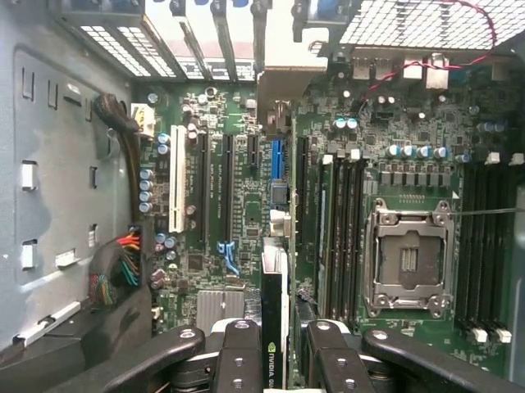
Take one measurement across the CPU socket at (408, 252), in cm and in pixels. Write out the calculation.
Real span: about 8.4 cm
Endpoints: (406, 308), (410, 211)
Apparent span = sqrt((410 - 406)^2 + (308 - 211)^2) = 97 px
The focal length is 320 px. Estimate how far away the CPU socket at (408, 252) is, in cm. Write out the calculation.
Depth = focal length * real span / apparent span = 320 * 8.4 / 97 = 27.7 cm
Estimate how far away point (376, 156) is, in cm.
27.2
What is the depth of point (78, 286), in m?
0.196
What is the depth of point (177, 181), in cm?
25.8
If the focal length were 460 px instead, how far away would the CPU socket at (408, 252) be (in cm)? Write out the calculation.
Depth = focal length * real span / apparent span = 460 * 8.4 / 97 = 39.8 cm
